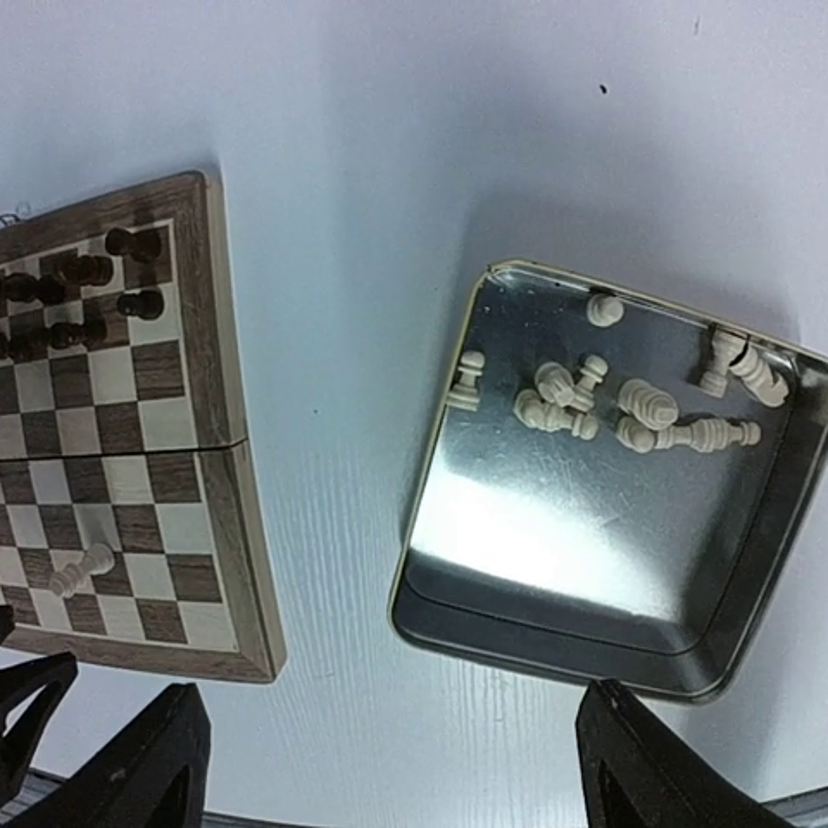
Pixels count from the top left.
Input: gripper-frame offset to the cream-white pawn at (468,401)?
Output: Right: 3.7 cm; down: 3.1 cm; forward: 19.4 cm.
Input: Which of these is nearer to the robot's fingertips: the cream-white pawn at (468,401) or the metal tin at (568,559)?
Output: The cream-white pawn.
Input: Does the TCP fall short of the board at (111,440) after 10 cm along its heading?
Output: Yep.
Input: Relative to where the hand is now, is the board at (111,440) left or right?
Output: Left.
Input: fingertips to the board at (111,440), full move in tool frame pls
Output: Left: 15.6 cm; down: 6.0 cm; forward: 20.8 cm.
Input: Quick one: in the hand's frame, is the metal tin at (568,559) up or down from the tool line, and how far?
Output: Down: 11.6 cm.
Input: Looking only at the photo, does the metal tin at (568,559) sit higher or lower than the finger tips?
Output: Higher.
